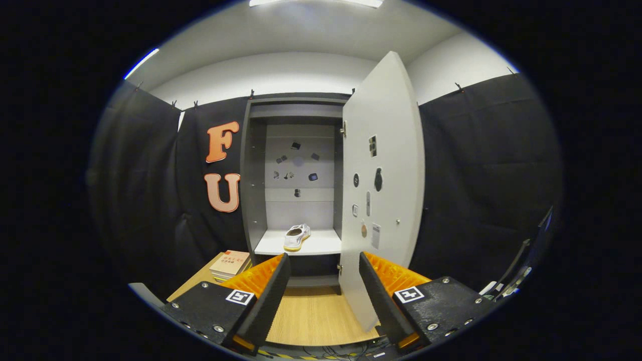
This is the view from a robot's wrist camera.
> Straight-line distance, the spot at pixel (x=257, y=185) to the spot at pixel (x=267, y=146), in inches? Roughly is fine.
11 in.
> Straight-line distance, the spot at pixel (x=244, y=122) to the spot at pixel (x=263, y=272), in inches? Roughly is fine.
21 in.
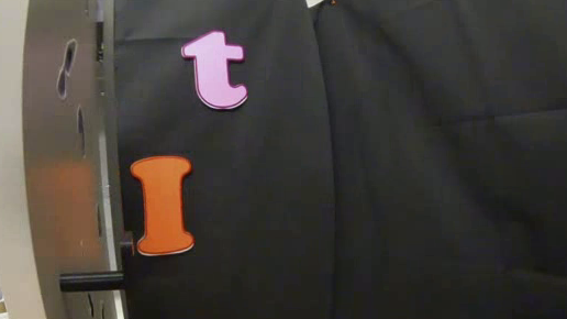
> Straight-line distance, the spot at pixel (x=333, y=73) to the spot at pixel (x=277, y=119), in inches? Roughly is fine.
11 in.
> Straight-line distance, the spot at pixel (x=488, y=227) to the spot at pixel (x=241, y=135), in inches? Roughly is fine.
30 in.
